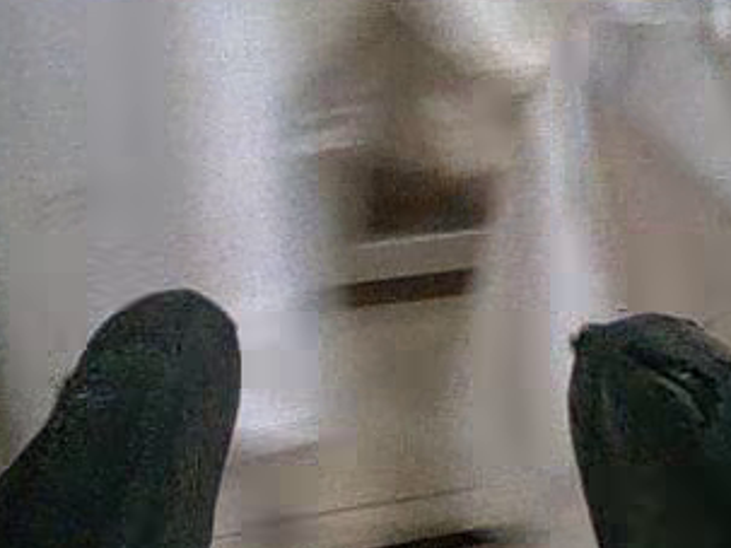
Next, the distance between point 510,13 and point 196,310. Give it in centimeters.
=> 35.0 centimeters.
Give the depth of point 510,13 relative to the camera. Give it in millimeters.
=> 419 millimeters.
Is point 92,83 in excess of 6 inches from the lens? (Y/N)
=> Y.
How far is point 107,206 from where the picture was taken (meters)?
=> 0.402 meters.
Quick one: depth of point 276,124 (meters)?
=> 0.337 meters.
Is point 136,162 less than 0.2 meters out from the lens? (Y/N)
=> N.
